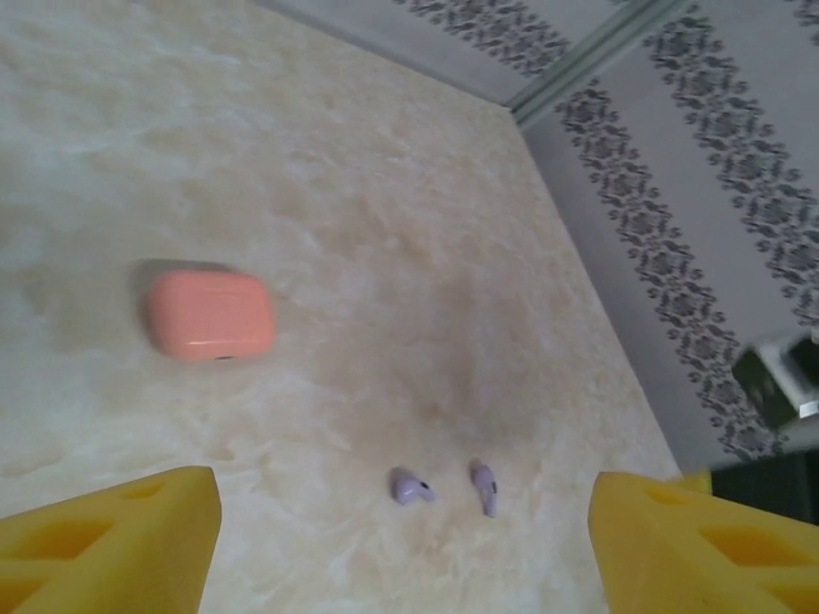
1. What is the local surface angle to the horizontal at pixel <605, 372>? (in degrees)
0
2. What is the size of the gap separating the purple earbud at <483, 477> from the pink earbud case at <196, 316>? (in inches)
6.7
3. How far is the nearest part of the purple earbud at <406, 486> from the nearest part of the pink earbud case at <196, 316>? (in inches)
4.2
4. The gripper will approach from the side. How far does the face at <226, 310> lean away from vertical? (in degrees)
87
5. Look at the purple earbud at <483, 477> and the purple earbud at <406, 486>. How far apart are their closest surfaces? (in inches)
1.8
